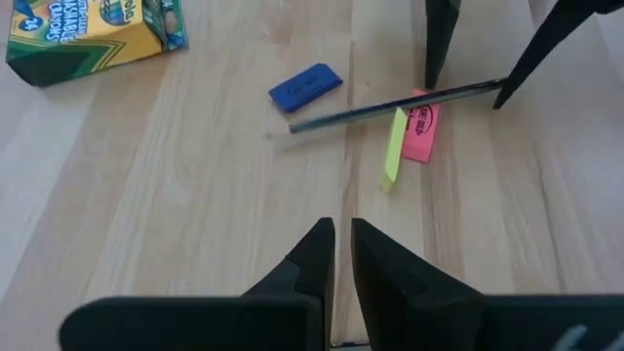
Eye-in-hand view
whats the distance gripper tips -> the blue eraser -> 133mm.
